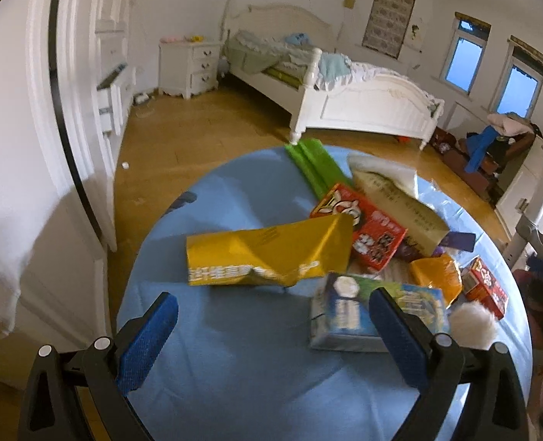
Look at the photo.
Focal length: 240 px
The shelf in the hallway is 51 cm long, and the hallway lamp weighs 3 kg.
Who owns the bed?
Can't tell from the photo.

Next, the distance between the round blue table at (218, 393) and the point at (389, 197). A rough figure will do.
9 inches

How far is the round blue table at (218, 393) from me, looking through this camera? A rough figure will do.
5 inches

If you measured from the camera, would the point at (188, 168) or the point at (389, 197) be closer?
the point at (389, 197)

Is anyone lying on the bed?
No, nobody is lying on the bed.

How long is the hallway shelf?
The hallway shelf is 51 cm long.

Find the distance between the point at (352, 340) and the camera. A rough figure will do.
5 inches

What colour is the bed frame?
The bed frame is white.

